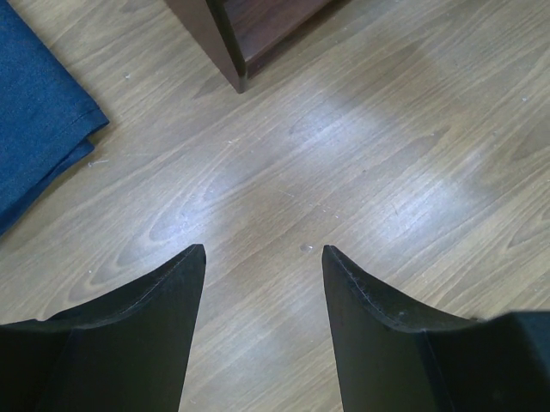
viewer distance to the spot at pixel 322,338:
309 millimeters
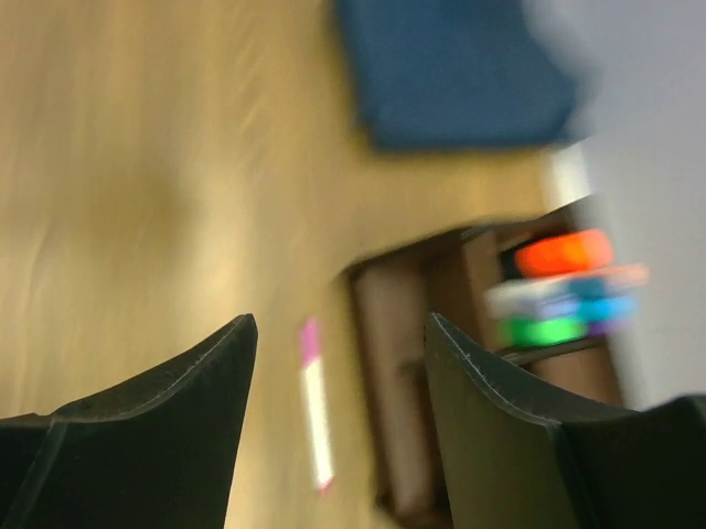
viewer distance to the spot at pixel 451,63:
364 millimeters
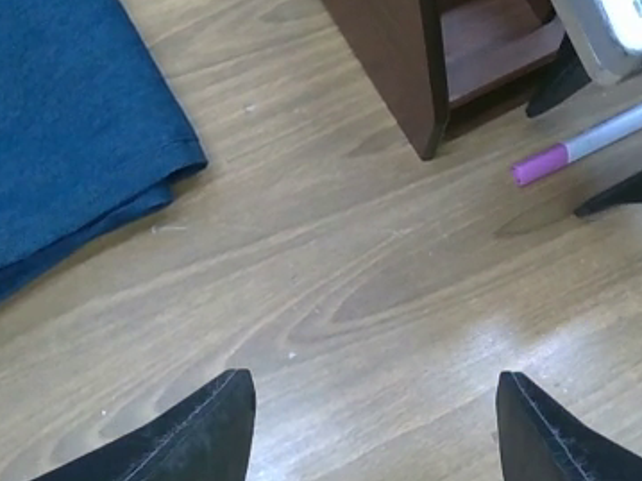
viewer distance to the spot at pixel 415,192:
369 millimeters
